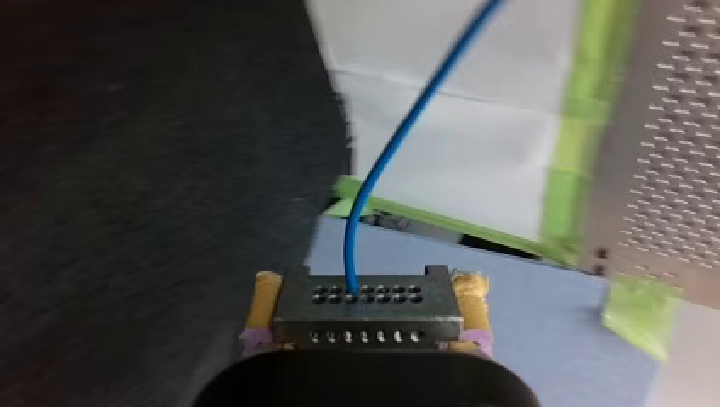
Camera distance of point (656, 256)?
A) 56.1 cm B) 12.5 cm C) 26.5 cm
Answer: A
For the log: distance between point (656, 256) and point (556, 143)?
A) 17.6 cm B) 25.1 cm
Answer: A
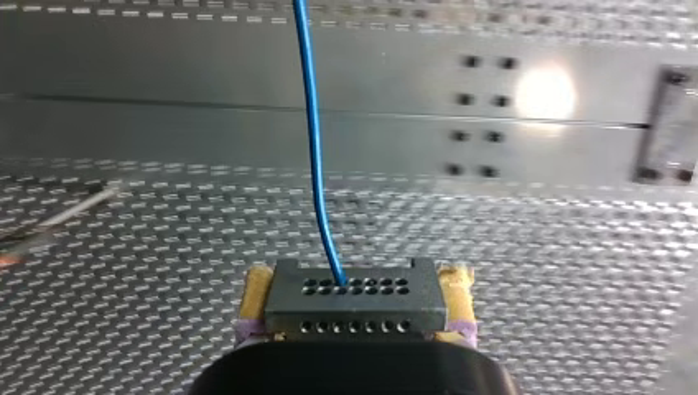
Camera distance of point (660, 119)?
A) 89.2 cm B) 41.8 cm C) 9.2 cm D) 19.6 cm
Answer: B
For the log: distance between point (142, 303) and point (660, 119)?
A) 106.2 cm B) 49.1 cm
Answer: B
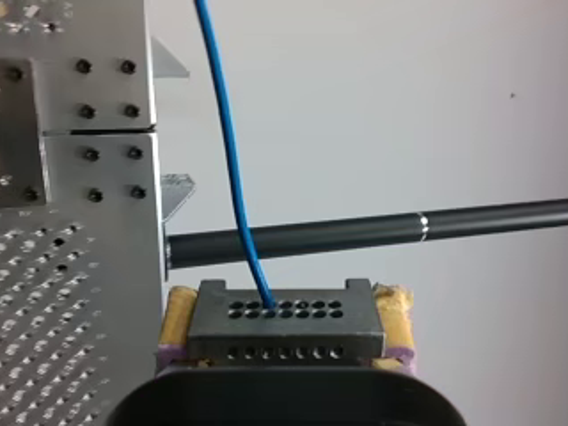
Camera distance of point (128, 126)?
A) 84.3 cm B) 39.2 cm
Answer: B
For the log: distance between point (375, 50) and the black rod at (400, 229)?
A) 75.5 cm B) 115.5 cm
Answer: A
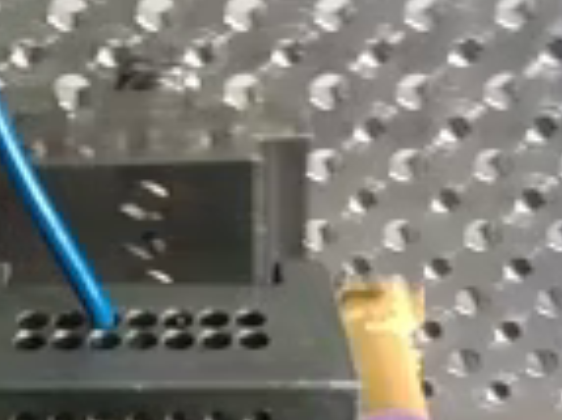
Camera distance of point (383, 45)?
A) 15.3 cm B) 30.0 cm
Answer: B
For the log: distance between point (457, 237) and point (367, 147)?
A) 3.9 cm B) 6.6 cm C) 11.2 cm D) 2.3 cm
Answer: A
